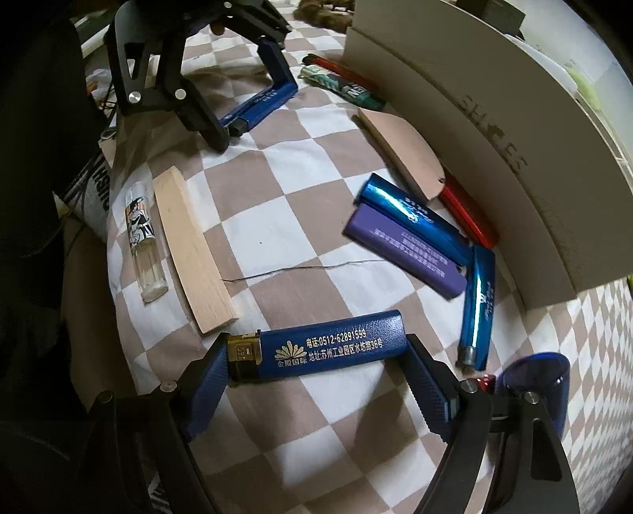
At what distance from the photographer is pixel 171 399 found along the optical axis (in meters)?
0.062

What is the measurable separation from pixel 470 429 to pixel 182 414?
0.285ft

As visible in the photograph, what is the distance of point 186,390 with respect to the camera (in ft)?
0.223

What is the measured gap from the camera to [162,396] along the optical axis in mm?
63

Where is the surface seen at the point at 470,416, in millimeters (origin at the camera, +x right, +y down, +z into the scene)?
(46, 44, 53)

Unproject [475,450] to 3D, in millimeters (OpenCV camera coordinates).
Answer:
(41, 47, 41)

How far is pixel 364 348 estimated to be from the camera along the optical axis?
111mm

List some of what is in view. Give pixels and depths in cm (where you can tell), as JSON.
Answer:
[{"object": "dark blue lighter", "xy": [328, 348], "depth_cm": 11.2}, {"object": "clear lighter", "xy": [144, 245]}, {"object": "wooden strip", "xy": [189, 249]}]

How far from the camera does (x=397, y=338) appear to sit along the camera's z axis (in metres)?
0.109

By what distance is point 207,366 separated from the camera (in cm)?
8.4

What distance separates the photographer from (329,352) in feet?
0.366

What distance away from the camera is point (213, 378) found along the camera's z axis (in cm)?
8.3
